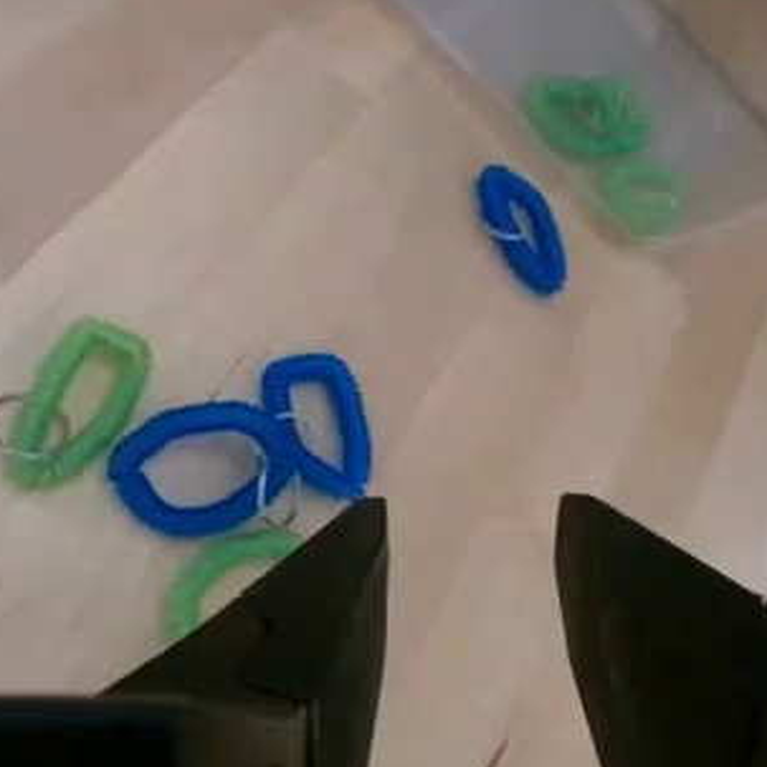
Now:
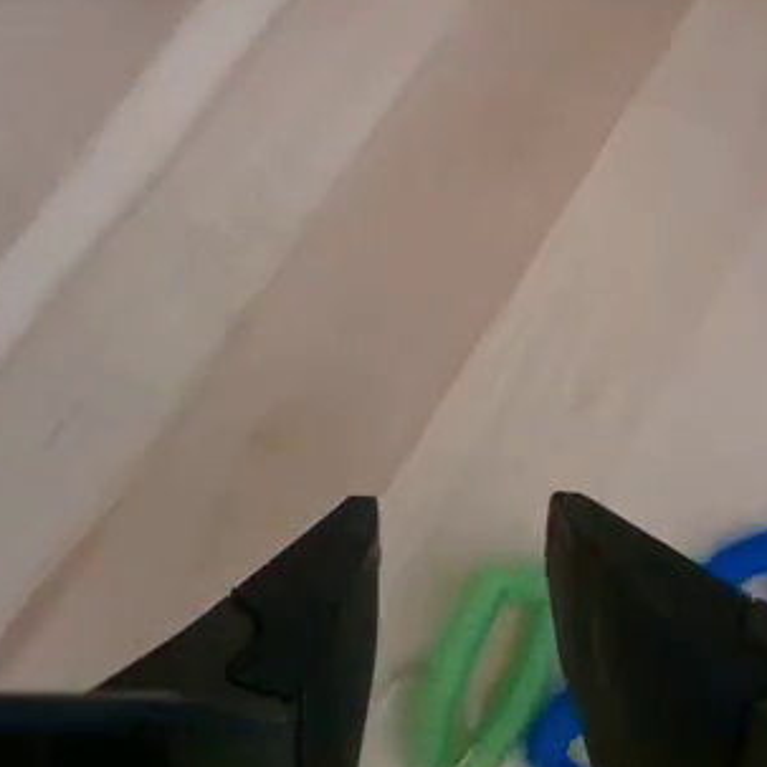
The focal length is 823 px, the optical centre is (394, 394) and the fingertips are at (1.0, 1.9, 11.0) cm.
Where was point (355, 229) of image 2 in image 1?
[14, 106]
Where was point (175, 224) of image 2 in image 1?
out of view
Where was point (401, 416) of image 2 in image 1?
[35, 225]
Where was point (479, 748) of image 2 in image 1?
[64, 456]
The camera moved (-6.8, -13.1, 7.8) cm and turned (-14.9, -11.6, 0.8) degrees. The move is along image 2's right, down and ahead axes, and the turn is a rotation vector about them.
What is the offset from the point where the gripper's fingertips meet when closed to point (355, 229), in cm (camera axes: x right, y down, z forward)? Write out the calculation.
Same point in image 1: (14, 106)
Lens distortion: small
Without the rotation = (14, 106) rotated by (14.9, 11.6, -0.8) degrees = (161, -126)
Shift in y = -126 - 229 = -355 px
Pixels from centre = -126 - 394 = -520 px
Depth = (focal length · move down - pixels from centre · move ahead) / shift = (823 · (-13.1) - (-520) · 7.8) / (-355) = (-10781.3 - (-4056)) / (-355) = -6725.3 / (-355) = 18.9 cm
Right of the camera = (x - centre x) · depth / focal length = (355 - 394) · 18.9 / 823 = -0.9 cm
Down from the camera = (y - centre y) · depth / focal length = (229 - 394) · 18.9 / 823 = -3.8 cm
From the fingertips = (right, down, depth) - fingertips = (-0.9, -3.8, 18.9) - (1.0, 1.9, 11.0) = (-1.9, -5.7, 7.9) cm
If I closed now, would that point be between the fingertips? no
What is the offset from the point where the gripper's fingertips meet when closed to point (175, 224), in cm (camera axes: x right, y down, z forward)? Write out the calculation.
Same point in image 1: out of view, so can't triangulate
Depth ≈ 17.6 cm
Right of the camera = (x - centre x) · depth / focal length = (175 - 394) · 17.6 / 823 = -4.7 cm
Down from the camera = (y - centre y) · depth / focal length = (224 - 394) · 17.6 / 823 = -3.6 cm
From the fingertips = (right, down, depth) - fingertips = (-4.7, -3.6, 17.6) - (1.0, 1.9, 11.0) = (-5.7, -5.5, 6.6) cm
If I closed now, would that point be between the fingertips? no
